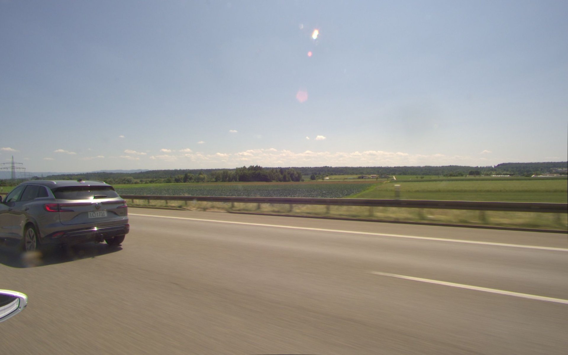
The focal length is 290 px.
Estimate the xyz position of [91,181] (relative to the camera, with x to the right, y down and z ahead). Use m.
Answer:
(-3.75, -0.02, 5.66)

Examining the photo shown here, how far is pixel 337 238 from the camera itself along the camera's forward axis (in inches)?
323

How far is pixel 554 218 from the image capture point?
940cm

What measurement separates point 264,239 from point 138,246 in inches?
125

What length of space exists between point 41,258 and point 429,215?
39.9 ft

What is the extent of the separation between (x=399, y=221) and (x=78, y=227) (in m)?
10.1

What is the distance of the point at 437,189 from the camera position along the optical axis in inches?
2359

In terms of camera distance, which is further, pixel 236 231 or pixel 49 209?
pixel 236 231

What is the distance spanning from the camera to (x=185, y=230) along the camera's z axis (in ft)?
31.8

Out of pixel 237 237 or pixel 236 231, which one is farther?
pixel 236 231

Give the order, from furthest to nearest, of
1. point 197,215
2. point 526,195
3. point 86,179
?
point 526,195, point 197,215, point 86,179

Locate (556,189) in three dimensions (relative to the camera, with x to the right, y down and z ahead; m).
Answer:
(46.99, 1.04, 50.12)

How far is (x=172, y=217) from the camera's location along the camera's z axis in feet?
44.6

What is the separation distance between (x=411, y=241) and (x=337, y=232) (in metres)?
2.14

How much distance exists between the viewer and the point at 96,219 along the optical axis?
5.22 m

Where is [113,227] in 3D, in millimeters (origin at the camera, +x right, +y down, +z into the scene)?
(-3198, 806, 5427)

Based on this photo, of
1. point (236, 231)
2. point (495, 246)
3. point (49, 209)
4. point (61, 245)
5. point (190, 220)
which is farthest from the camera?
point (190, 220)

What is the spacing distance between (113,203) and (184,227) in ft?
17.5

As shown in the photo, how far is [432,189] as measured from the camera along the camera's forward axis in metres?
60.2

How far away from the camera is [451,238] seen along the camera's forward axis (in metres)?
8.12

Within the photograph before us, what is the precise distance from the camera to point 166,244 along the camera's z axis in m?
7.42

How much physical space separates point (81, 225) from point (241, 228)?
569 cm
